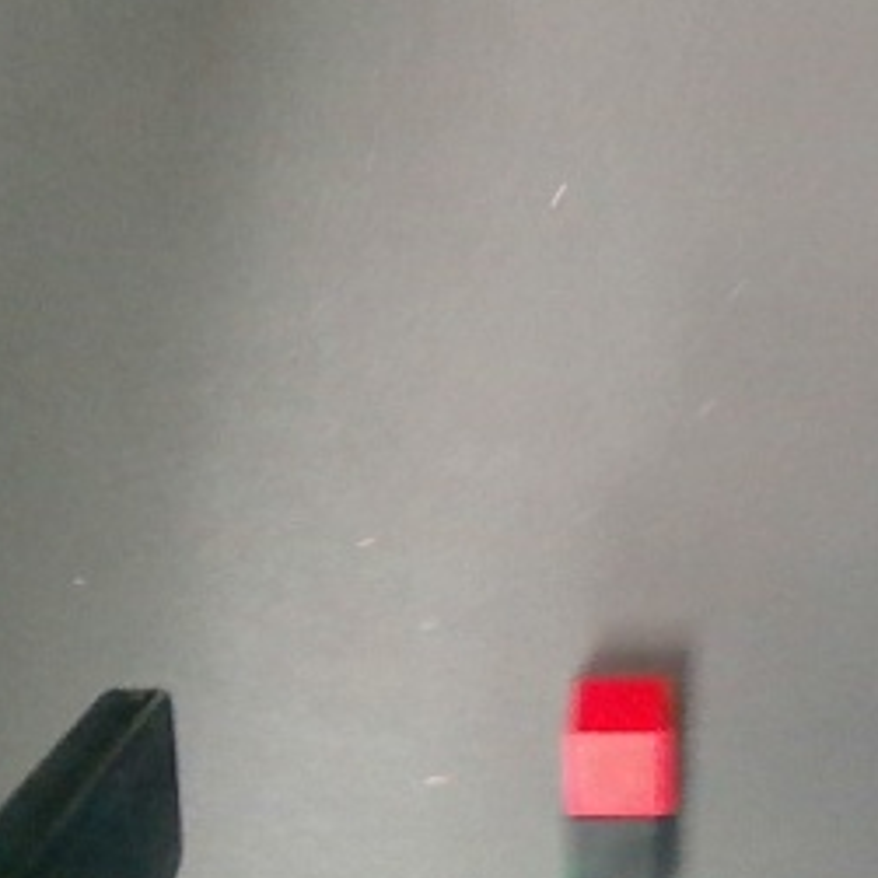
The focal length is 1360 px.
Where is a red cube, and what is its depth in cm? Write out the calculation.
Pixel: (620, 746)
Edges: (620, 676), (620, 816)
Size in the image = 816 − 676 = 140 px
True size ≈ 4.9 cm
Distance = focal length × true size ÷ size in the image = 1360 × 4.9 ÷ 140 = 47.6 cm
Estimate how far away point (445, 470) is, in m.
0.480
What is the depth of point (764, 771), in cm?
51.2
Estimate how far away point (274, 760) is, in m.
0.506
